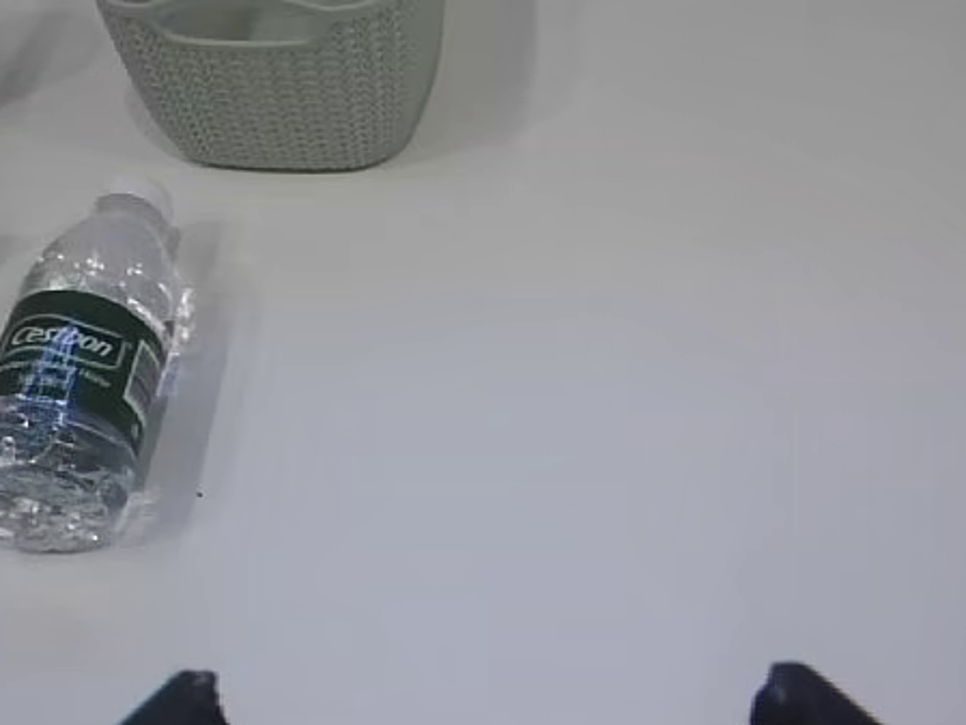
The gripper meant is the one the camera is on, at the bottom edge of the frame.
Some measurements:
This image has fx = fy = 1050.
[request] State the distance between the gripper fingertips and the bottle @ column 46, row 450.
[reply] Around 11.3 in, I'd say.
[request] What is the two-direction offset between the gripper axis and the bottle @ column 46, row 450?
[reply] It's 5.7 in to the left and 2.7 in down.
